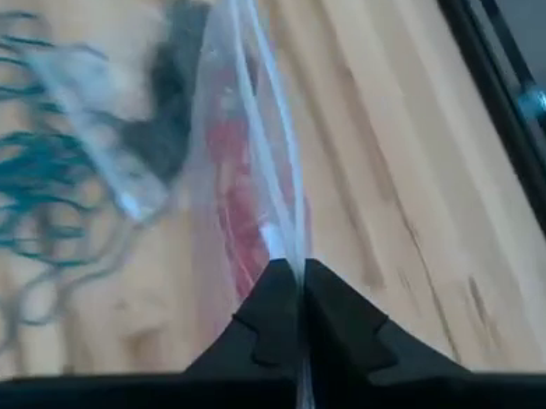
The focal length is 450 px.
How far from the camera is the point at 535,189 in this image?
45.8cm

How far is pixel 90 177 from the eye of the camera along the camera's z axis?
0.350 m

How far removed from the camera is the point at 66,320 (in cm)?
31.5

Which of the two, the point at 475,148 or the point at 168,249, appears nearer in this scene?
the point at 168,249

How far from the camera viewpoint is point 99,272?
33.2 centimetres

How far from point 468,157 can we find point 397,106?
0.087 meters

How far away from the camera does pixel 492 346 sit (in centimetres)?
39.7

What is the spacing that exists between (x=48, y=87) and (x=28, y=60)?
1.18 inches

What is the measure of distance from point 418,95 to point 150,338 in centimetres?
34.5

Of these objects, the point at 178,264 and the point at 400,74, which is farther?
the point at 400,74

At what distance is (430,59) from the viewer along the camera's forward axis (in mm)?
487

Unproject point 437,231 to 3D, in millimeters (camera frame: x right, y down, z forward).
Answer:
(151, 24, 421)

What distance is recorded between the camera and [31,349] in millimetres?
303

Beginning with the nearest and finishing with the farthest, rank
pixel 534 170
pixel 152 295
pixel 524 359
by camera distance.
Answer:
pixel 152 295, pixel 524 359, pixel 534 170

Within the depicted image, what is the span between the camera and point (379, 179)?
0.423m

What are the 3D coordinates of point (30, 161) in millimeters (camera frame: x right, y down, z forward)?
(-187, -33, 341)

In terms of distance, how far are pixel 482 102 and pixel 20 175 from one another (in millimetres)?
447

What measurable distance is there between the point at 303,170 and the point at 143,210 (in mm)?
144

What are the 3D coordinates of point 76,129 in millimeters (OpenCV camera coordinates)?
(-157, -60, 356)

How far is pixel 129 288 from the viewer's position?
33.4 centimetres

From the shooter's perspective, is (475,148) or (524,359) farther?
(475,148)

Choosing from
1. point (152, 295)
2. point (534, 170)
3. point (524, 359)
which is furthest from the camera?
point (534, 170)

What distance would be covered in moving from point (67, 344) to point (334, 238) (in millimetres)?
223
